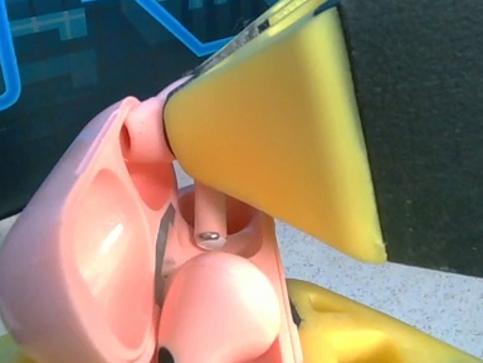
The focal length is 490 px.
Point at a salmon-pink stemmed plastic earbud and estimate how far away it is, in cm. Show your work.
Location: (222, 311)
Opposite edges: (160, 317), (271, 342)
Span in the image = sqrt((271 - 160)**2 + (342 - 317)**2) = 114 px
True span ~ 1.6 cm
Distance from the camera = focal length * true span / span in the image = 490 * 1.6 / 114 = 6.9 cm
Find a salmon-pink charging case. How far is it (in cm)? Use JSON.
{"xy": [76, 267], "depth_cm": 6.1}
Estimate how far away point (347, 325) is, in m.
0.078
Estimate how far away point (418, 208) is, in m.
0.061
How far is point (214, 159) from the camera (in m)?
0.079
